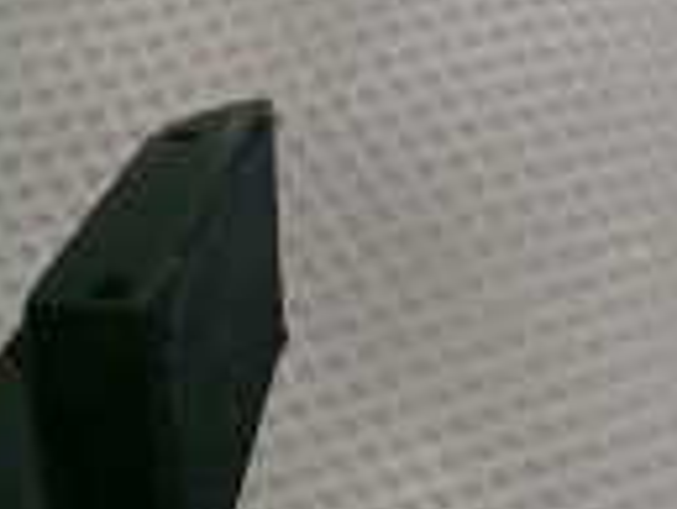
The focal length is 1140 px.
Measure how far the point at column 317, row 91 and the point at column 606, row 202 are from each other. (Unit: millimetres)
50

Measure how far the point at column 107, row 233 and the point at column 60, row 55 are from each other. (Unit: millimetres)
96

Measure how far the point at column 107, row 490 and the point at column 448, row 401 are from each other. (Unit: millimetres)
98

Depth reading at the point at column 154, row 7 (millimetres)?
178

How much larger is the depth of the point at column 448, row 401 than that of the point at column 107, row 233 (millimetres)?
85

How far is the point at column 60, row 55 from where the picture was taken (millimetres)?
174

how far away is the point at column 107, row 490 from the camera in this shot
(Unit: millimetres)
79

